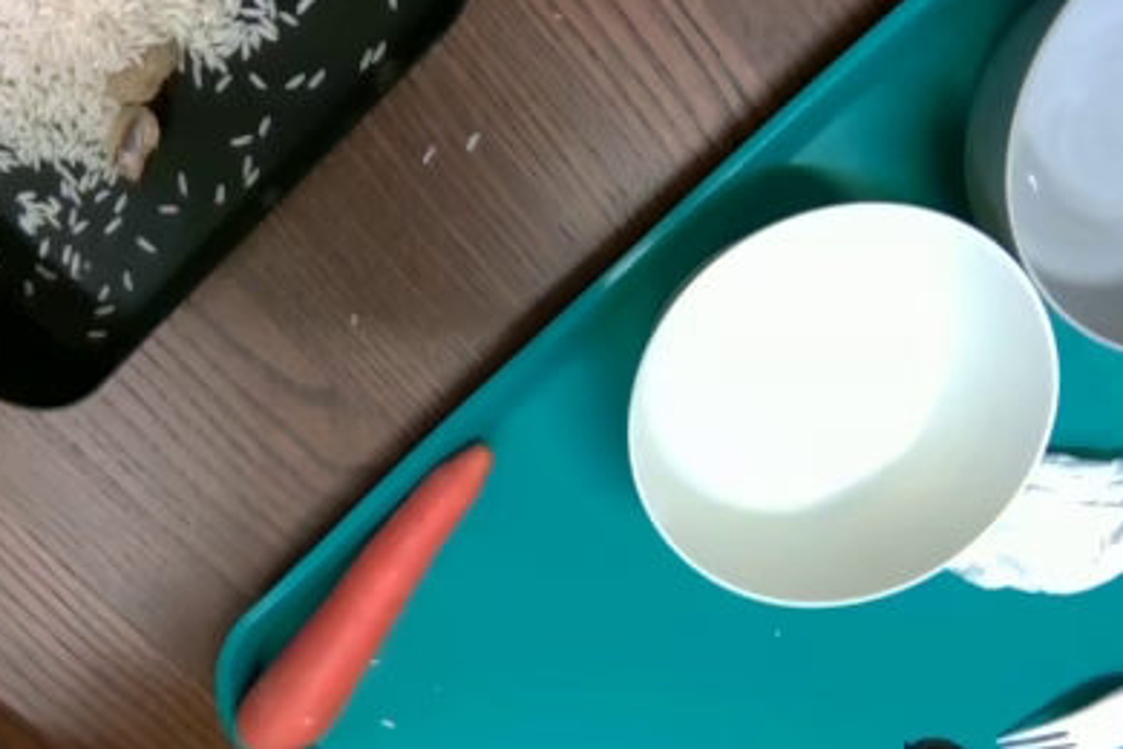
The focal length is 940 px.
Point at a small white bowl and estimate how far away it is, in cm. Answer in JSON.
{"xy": [842, 401], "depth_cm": 30.1}
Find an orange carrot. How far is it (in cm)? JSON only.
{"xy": [300, 695], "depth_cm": 31.6}
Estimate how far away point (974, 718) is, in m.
0.35
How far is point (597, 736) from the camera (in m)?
0.36
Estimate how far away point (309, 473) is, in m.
0.32
